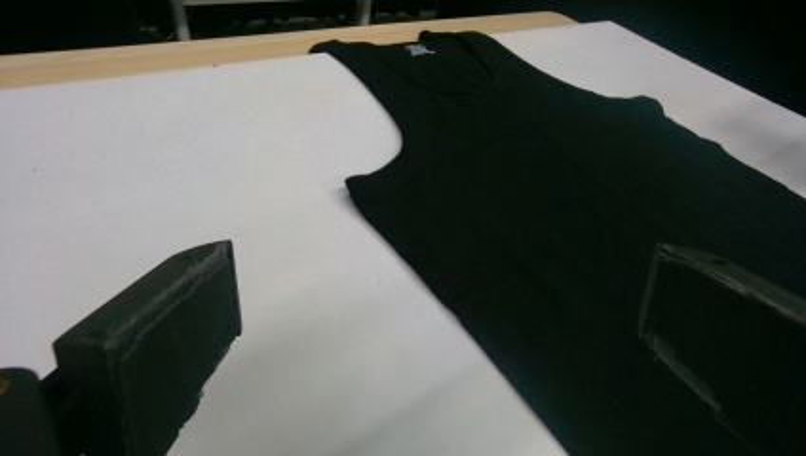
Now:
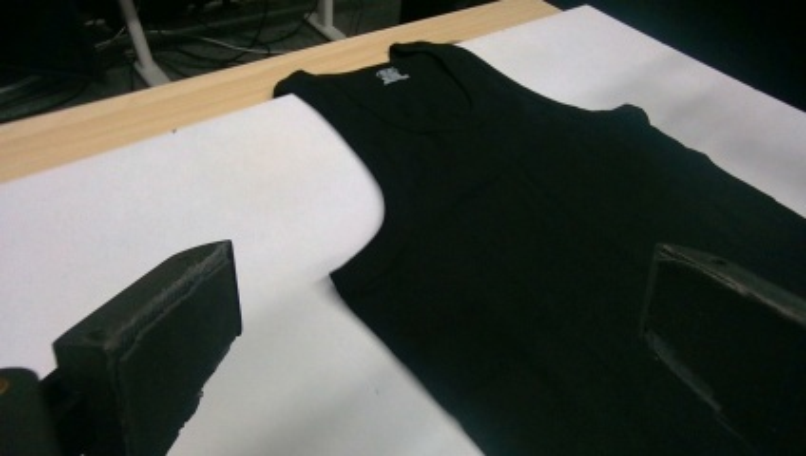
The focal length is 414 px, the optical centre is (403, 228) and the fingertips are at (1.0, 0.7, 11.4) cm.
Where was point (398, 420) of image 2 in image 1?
[397, 307]
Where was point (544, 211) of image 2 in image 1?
[555, 165]
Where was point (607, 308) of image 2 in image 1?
[611, 248]
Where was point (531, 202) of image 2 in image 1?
[542, 157]
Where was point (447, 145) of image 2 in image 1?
[466, 105]
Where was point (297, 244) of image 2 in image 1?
[317, 160]
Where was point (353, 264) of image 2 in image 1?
[368, 180]
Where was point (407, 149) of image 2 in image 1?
[428, 103]
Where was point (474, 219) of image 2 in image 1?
[486, 162]
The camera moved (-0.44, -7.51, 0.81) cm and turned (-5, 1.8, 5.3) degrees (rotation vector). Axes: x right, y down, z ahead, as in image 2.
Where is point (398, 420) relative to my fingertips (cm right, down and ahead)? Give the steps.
In image 1: (397, 307)
Lens distortion: small
With the camera's turn undone = (397, 307) rotated by (5, -1.8, -5.3) degrees = (390, 271)
Parallax in y = 271 - 420 = -149 px
Pixels from centre = 271 - 228 = 43 px
Depth = (focal length * move down - pixels from centre * move ahead) / parallax = (414 * (-7.51) - 43 * 0.81) / (-149) = (-3109.14 - 34.83) / (-149) = -3143.97 / (-149) = 21.1 cm
Right of the camera = (x - centre x) * depth / focal length = (398 - 403) * 21.1 / 414 = -0.3 cm
Down from the camera = (y - centre y) * depth / focal length = (420 - 228) * 21.1 / 414 = 9.8 cm
Offset = (right, down, depth) - fingertips = (-0.3, 9.8, 21.1) - (1.0, 0.7, 11.4) = (-1.3, 9.1, 9.7) cm
Between the fingers? no
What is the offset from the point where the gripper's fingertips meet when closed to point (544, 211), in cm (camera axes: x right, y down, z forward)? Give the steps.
In image 1: (555, 165)
Lens distortion: small
With the camera's turn undone = (555, 165) rotated by (5, -1.8, -5.3) degrees = (535, 115)
Parallax in y = 115 - 211 = -96 px
Pixels from centre = 115 - 228 = -113 px
Depth = (focal length * move down - pixels from centre * move ahead) / parallax = (414 * (-7.51) - (-113) * 0.81) / (-96) = (-3109.14 - (-91.53)) / (-96) = -3017.61 / (-96) = 31.4 cm
Right of the camera = (x - centre x) * depth / focal length = (544 - 403) * 31.4 / 414 = 10.7 cm
Down from the camera = (y - centre y) * depth / focal length = (211 - 228) * 31.4 / 414 = -1.3 cm
Offset = (right, down, depth) - fingertips = (10.7, -1.3, 31.4) - (1.0, 0.7, 11.4) = (9.7, -2.0, 20.0) cm
Between the fingers? no
